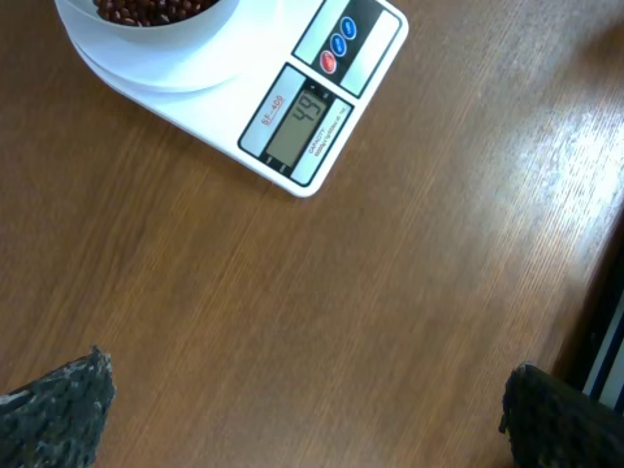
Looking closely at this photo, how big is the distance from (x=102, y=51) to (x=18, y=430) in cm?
25.4

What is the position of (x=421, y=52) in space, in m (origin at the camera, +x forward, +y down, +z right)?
(0.316, -0.137, 0.083)

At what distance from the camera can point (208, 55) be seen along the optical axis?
0.264 meters

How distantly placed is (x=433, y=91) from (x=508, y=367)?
0.211m

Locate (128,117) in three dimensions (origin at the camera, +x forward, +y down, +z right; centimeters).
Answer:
(29.7, -8.2, -13.0)

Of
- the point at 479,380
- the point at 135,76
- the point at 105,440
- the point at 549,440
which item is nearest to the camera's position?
the point at 549,440

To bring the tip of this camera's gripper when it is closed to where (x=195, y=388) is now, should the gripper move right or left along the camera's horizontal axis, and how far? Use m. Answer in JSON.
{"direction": "left", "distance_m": 0.079}

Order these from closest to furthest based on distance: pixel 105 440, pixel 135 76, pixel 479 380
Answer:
pixel 135 76
pixel 105 440
pixel 479 380

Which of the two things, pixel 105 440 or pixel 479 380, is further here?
pixel 479 380

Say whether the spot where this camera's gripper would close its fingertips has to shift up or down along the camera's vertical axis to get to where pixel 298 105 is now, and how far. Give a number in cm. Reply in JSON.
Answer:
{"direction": "up", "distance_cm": 12.1}

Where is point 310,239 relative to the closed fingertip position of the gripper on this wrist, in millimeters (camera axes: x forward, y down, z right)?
(205, -30, -1)

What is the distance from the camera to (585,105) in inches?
12.75

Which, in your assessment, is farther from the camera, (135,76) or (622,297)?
(622,297)

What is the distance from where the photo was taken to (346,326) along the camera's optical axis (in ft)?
0.979

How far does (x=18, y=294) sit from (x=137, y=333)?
0.274 ft

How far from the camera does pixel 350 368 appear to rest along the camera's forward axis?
0.297 m

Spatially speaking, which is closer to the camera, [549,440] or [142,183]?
[549,440]

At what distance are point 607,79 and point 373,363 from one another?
0.286 m

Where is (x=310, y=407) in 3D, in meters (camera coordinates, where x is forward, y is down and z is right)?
(0.293, 0.121, -0.001)

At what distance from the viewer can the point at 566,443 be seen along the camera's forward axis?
7.7 cm

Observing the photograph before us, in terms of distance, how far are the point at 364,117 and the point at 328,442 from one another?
0.764 ft

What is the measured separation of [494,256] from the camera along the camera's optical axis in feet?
1.018

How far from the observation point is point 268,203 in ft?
0.985

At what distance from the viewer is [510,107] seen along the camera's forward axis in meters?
0.319

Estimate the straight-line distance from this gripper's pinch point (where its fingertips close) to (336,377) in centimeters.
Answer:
21.2

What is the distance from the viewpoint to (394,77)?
12.33 inches

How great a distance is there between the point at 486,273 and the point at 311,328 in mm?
135
